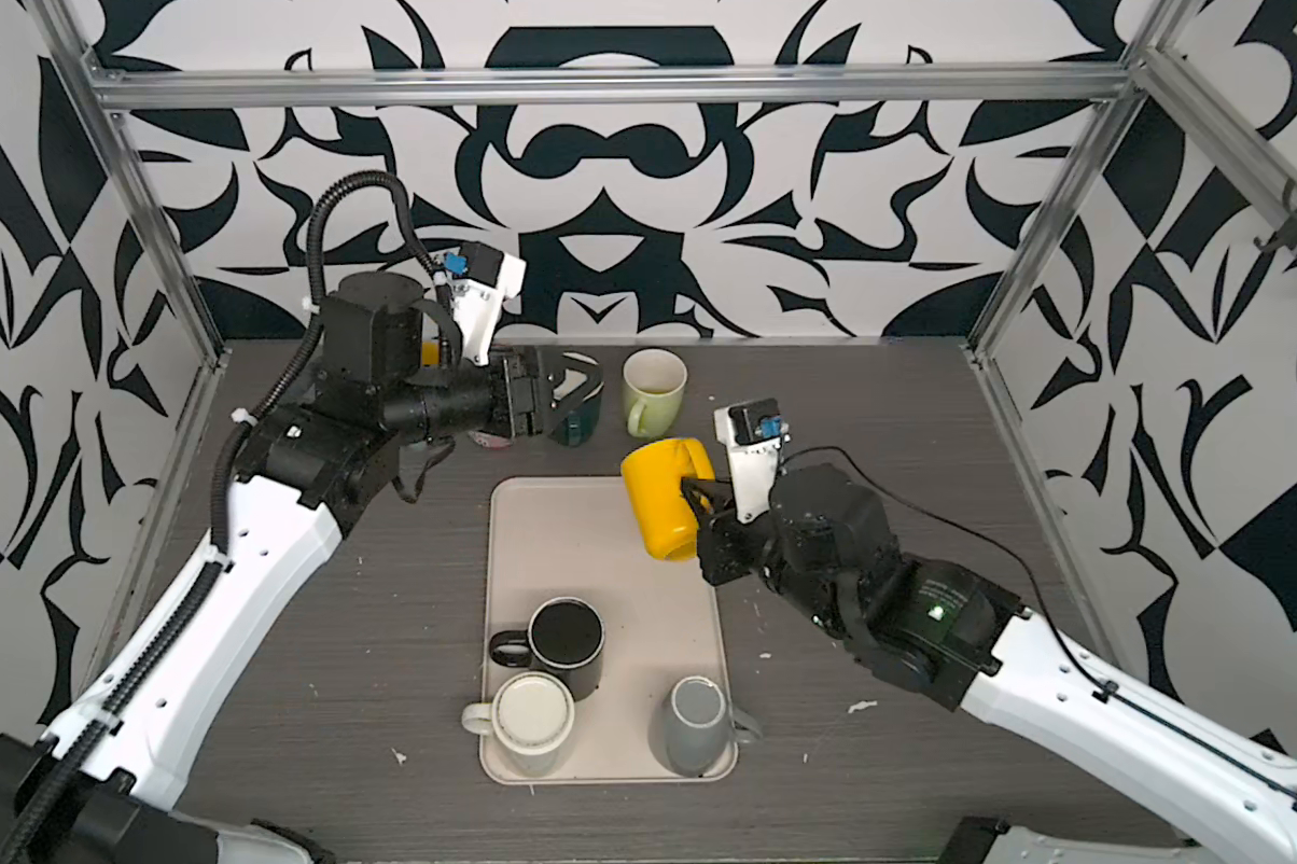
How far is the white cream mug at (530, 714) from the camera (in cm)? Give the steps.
Actual span ≈ 9.0 cm
Edge pixels: (500, 750), (561, 677)
Apparent span = √((561 - 500)² + (750 - 677)²) = 95 px
Focal length ≈ 820 px
Depth = focal length × actual span / apparent span = 820 × 9.0 / 95 = 77.7 cm
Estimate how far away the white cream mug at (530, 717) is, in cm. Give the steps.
Actual span ≈ 8.4 cm
Edge pixels: (496, 689), (563, 745)
Apparent span = √((563 - 496)² + (745 - 689)²) = 87 px
Depth = focal length × actual span / apparent span = 820 × 8.4 / 87 = 79.2 cm
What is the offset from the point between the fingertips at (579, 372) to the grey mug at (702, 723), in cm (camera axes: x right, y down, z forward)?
11.9, 32.8, 8.3
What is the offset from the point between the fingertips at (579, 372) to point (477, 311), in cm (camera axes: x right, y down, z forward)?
-7.9, -4.2, -6.3
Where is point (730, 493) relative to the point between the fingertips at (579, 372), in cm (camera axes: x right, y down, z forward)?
11.8, 9.9, -5.4
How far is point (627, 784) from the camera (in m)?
0.837
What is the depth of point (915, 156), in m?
1.042
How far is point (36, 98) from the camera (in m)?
0.895
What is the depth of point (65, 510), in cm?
93.2
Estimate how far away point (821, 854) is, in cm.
79.3
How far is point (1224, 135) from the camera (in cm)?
79.7
